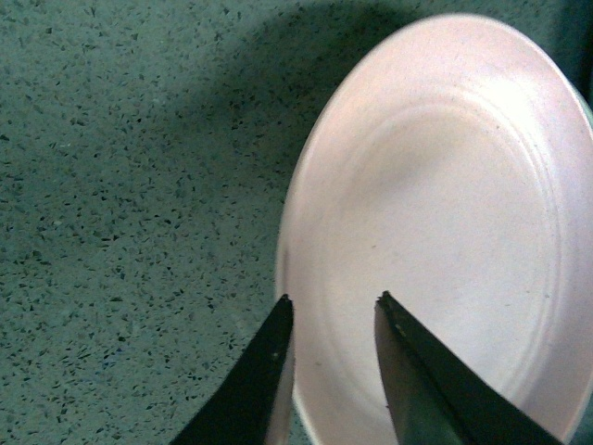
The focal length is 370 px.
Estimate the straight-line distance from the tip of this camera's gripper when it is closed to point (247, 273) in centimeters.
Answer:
7.3

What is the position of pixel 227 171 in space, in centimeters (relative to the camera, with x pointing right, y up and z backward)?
(-3.0, 2.5, -16.4)

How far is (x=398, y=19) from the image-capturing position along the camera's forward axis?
0.193 m

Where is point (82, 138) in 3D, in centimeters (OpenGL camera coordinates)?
(-8.4, 3.5, -14.3)

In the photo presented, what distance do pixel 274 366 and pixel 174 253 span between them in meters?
0.098

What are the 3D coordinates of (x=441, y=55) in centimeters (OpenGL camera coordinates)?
(6.5, 7.7, -16.3)

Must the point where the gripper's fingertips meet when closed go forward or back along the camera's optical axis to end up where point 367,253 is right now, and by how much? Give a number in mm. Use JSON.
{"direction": "forward", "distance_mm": 67}

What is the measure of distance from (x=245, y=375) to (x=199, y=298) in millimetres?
97

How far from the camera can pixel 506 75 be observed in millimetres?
181

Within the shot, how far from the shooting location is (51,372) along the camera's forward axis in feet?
0.460

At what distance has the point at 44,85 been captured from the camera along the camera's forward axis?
5.45 inches

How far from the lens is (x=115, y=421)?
14.9 centimetres

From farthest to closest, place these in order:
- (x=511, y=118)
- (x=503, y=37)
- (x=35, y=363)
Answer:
(x=511, y=118), (x=503, y=37), (x=35, y=363)

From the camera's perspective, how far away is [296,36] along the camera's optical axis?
0.577 feet

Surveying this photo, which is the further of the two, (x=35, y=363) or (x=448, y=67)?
(x=448, y=67)

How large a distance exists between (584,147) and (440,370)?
19.4 cm

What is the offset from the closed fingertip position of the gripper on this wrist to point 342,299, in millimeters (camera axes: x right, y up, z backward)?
(12, -11, -65)

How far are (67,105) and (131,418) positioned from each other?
0.419 ft

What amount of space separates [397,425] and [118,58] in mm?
162

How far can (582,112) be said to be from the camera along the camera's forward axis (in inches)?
7.52

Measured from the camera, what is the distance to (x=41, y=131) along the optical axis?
0.138 m

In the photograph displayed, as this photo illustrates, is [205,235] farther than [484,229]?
No

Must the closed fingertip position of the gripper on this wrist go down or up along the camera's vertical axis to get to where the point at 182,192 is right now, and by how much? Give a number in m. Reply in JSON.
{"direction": "up", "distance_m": 0.037}

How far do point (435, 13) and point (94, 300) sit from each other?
22.1 centimetres

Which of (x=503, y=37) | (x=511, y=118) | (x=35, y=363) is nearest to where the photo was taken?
(x=35, y=363)

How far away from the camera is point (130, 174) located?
0.492 feet

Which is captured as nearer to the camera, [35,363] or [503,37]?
[35,363]
